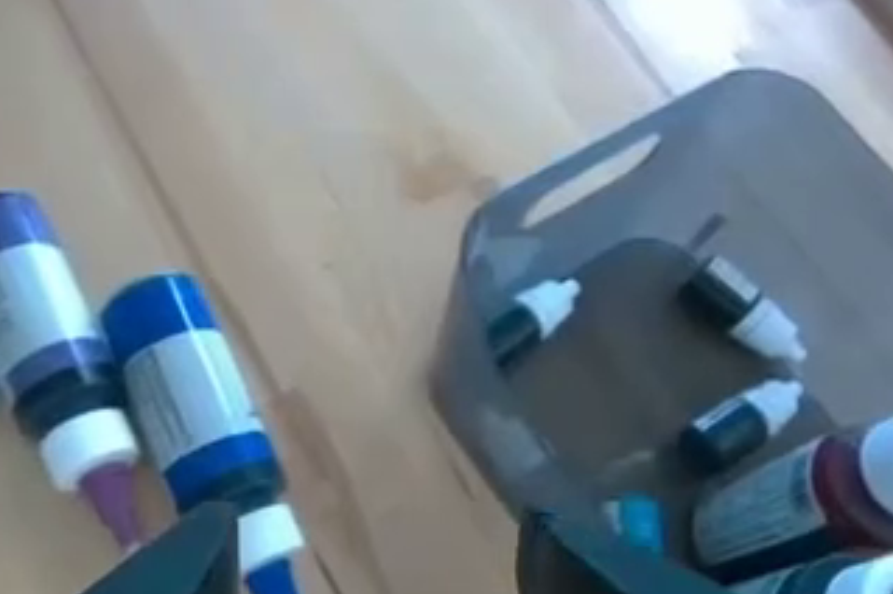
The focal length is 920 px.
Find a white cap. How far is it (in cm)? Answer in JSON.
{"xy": [88, 444], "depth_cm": 27.0}
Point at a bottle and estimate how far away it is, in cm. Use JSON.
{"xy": [866, 488], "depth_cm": 22.7}
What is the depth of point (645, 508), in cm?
28.8
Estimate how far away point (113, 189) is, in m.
0.337
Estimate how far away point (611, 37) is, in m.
0.391
